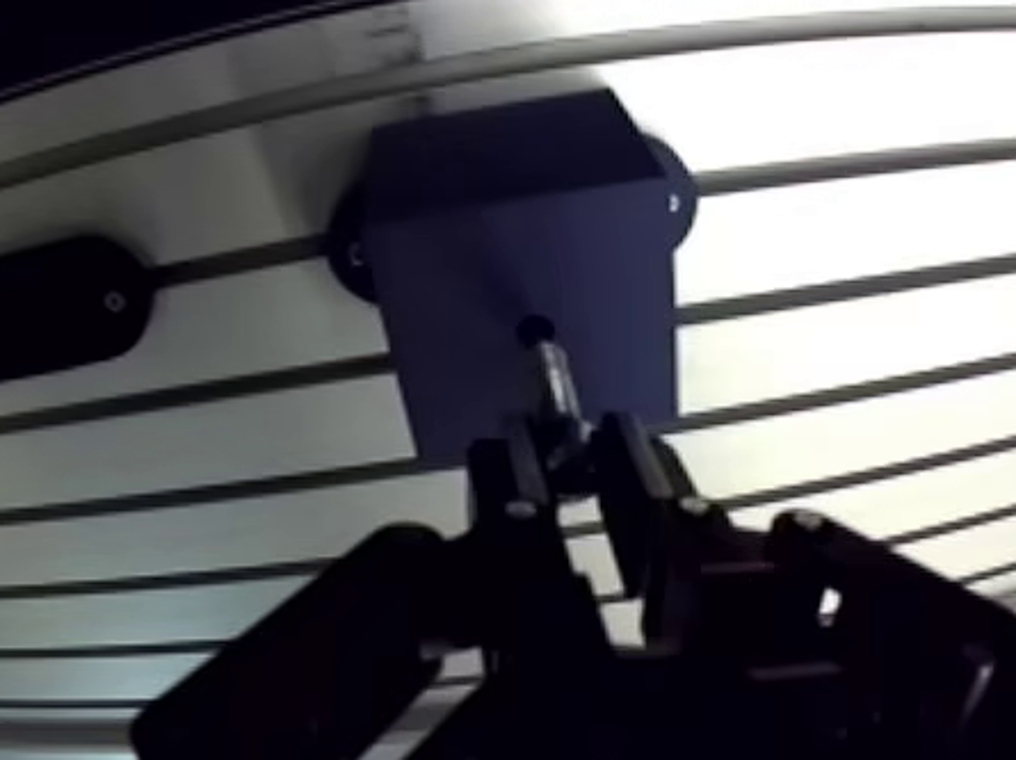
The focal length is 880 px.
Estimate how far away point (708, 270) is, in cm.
28.9
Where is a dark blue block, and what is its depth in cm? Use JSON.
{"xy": [521, 217], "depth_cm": 20.3}
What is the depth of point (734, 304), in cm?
30.1
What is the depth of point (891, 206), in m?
0.27
